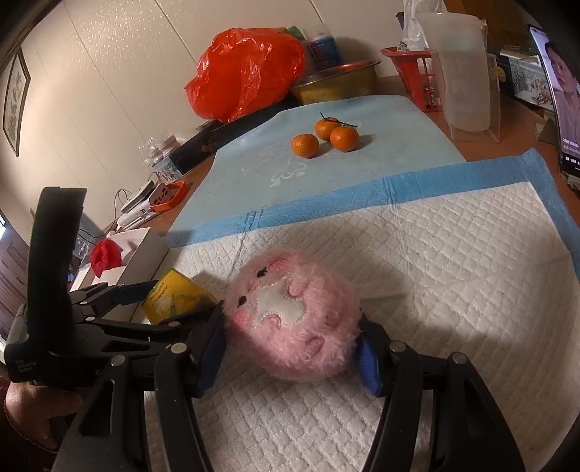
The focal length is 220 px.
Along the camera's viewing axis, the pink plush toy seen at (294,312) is 9 cm out.
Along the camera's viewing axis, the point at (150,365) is 7 cm out.
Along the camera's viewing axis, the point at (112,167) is 82 cm out.
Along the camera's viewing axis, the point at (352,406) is 9 cm out.
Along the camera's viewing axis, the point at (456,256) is 11 cm out.
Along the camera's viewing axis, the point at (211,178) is 38 cm out.
